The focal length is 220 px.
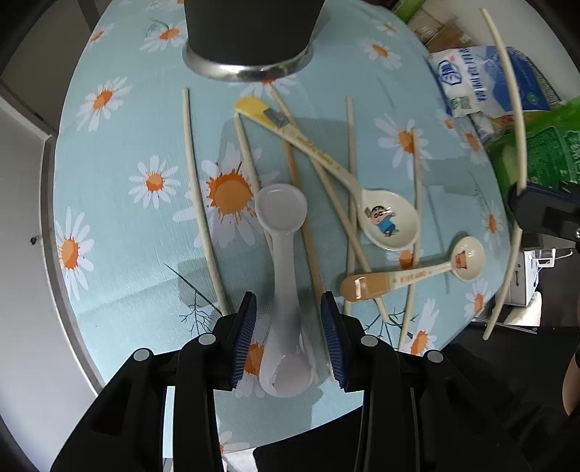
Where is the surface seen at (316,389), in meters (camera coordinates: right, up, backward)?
(0.018, -0.105, -0.136)

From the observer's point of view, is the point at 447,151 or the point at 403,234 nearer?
the point at 403,234

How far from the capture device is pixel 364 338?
0.078 m

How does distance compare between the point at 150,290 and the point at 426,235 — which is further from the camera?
the point at 426,235

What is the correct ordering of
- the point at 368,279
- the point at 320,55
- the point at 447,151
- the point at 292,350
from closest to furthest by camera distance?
the point at 292,350 < the point at 368,279 < the point at 320,55 < the point at 447,151

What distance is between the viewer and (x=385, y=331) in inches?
5.85

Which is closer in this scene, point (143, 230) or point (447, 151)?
point (143, 230)

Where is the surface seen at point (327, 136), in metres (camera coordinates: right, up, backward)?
(0.026, 0.077, -0.148)

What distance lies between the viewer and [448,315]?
6.46 inches

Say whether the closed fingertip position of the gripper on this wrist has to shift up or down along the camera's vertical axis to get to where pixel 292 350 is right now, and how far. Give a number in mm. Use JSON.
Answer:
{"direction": "down", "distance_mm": 23}

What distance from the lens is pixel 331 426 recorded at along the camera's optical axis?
13.6 centimetres

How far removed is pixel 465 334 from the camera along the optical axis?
0.171 metres

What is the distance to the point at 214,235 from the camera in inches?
5.07

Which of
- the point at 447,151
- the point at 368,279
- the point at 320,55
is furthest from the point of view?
the point at 447,151

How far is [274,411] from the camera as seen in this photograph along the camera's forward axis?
12.8cm

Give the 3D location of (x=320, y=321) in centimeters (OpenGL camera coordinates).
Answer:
(1.9, -5.1, -13.9)

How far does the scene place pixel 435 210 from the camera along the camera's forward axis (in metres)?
0.166

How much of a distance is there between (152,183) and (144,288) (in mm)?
67

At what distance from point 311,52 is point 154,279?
22.5 cm

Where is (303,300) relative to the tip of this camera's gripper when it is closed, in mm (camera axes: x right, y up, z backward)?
(8, -1, -7)

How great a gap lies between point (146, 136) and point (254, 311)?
0.460 feet

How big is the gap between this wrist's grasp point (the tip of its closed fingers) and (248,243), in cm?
4.3

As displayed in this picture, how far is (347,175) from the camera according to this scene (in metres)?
0.136

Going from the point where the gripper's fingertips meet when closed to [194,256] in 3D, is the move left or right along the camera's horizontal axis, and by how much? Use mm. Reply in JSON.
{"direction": "left", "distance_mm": 58}

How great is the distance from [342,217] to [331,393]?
0.129 meters

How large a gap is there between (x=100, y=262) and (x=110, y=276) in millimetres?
13

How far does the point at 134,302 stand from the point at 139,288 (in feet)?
0.034
